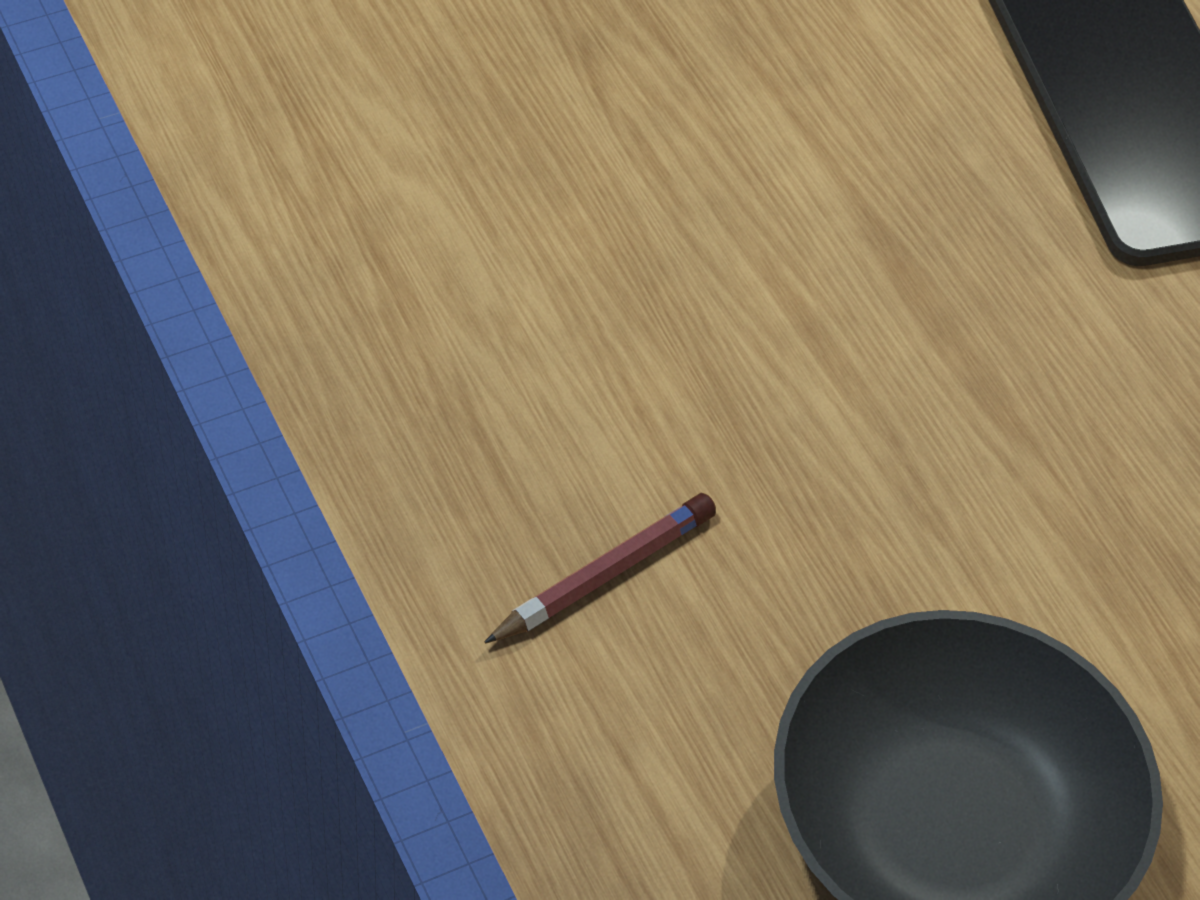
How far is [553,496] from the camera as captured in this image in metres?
0.81

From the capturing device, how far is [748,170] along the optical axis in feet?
2.96

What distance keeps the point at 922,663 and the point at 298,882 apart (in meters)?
0.20

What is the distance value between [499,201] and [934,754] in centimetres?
25.4

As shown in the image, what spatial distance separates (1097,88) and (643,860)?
0.35m

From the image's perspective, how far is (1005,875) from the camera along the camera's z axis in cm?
74.3

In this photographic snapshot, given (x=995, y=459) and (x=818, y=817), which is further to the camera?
(x=995, y=459)

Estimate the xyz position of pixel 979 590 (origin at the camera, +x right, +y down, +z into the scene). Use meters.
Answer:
(0.120, 0.044, 0.805)

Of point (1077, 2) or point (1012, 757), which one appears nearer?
point (1012, 757)

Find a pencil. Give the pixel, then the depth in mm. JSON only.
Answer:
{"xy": [606, 567], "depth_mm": 791}

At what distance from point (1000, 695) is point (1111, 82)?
26.7cm

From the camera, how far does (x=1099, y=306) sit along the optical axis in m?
0.88

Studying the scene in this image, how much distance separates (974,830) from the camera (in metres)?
0.75

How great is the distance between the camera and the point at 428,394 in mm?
836

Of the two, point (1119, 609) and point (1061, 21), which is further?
point (1061, 21)

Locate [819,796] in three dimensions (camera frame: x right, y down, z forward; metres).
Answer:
(0.064, 0.102, 0.747)

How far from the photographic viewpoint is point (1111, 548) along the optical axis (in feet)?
2.68

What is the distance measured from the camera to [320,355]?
84.2 centimetres
